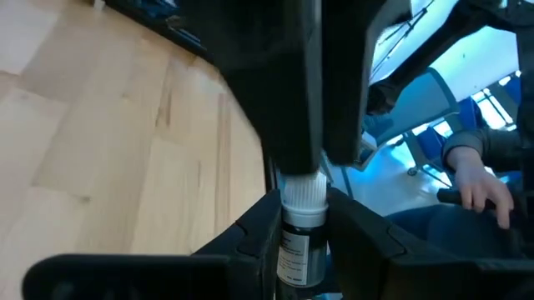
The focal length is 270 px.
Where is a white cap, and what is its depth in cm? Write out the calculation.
Position in the image: (304, 204)
Edge pixels: (282, 200), (325, 200)
Apparent size = 325 - 282 = 43 px
Actual size ≈ 1.5 cm
Depth = focal length · actual size / apparent size = 270 · 1.5 / 43 = 9.4 cm
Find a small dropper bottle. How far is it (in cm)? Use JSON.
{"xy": [301, 267], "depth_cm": 9.6}
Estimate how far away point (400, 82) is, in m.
0.679
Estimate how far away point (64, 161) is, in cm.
26.7
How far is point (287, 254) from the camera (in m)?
0.096
